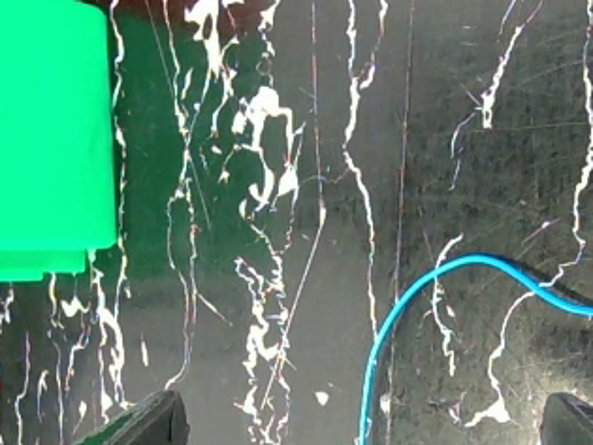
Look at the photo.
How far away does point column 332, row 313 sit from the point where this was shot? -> about 9.5 inches
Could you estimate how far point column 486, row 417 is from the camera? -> about 7.8 inches
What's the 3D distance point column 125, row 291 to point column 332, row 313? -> about 4.7 inches
